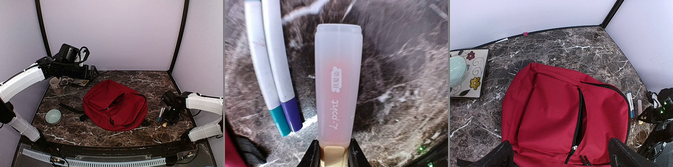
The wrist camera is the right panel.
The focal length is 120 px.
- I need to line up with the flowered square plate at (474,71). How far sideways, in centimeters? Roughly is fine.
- 31 cm left
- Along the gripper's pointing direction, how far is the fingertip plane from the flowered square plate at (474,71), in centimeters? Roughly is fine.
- ~28 cm
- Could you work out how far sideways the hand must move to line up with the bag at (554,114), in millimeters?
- 14 mm left
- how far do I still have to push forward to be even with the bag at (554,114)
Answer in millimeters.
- ~200 mm
